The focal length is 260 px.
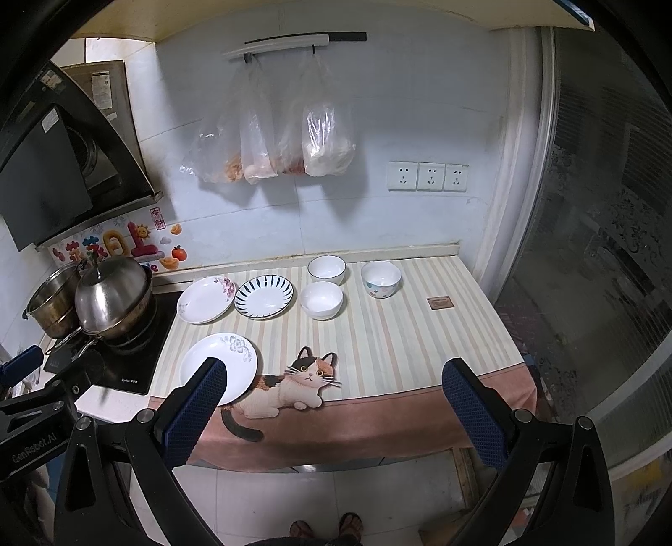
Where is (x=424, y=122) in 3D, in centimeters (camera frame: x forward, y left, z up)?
(57.6, -24.1, 44.8)

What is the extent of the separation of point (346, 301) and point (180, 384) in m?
0.511

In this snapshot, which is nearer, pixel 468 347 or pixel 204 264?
pixel 468 347

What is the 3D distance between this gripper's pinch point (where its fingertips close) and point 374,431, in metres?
0.424

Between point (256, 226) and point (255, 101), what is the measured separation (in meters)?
0.385

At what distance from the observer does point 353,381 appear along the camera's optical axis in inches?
21.68

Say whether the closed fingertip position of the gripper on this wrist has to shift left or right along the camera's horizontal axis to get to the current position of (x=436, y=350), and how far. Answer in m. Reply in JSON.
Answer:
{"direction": "right", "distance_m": 0.245}

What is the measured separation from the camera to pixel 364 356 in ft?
1.969

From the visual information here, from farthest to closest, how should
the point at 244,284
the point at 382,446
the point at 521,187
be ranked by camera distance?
the point at 244,284 > the point at 521,187 > the point at 382,446

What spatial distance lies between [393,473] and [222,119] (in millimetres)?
1437

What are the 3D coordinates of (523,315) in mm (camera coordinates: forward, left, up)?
(698, -625, -98)

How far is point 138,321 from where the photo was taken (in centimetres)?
57.8

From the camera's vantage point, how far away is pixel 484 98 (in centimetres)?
50.5

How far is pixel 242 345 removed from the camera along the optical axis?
2.042ft

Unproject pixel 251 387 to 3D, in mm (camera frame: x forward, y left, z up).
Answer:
(542, 197, -234)

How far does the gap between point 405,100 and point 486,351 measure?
0.687 m

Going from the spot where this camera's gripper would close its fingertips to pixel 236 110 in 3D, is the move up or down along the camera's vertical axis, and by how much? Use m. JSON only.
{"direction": "up", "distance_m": 0.446}

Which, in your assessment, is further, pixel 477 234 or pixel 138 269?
pixel 477 234

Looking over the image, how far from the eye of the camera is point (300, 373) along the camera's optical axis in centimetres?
57.6

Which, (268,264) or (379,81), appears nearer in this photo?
(379,81)

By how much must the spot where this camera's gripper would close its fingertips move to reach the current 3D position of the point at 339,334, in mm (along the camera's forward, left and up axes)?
(523, -7, -87)

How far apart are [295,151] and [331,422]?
2.034ft

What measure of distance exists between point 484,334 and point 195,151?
89.0 cm

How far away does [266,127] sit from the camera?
498 millimetres

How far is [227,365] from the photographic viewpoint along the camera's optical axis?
58.3cm

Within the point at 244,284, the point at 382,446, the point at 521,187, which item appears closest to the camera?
the point at 382,446

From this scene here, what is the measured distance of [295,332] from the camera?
66.7 cm
